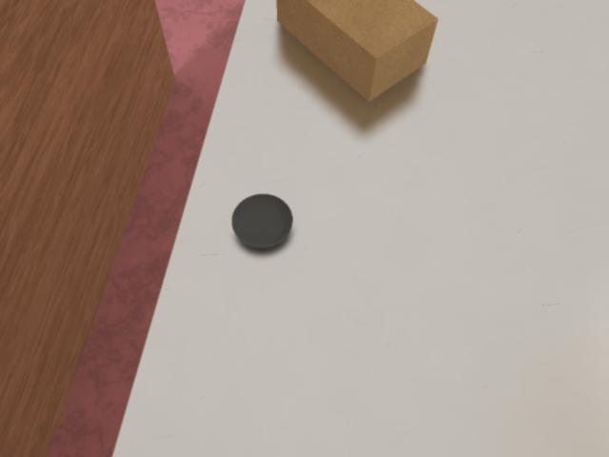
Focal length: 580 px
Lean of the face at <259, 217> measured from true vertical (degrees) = 90
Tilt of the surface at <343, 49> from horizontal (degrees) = 90
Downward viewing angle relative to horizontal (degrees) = 62
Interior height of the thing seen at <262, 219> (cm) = 0.9
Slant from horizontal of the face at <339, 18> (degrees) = 0
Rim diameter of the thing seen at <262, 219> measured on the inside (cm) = 6.9
